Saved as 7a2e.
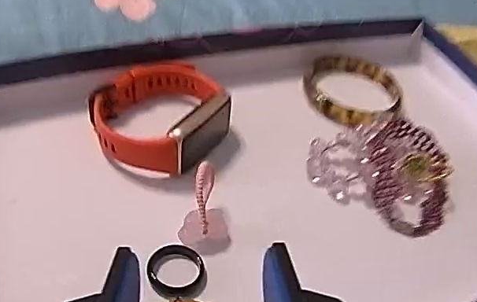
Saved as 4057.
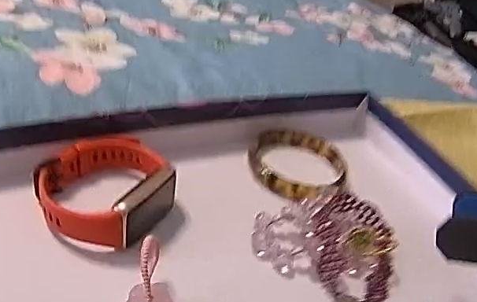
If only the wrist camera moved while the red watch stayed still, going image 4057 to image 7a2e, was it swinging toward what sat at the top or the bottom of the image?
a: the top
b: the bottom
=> b
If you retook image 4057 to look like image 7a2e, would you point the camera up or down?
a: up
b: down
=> b
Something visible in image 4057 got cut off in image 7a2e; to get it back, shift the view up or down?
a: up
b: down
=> a
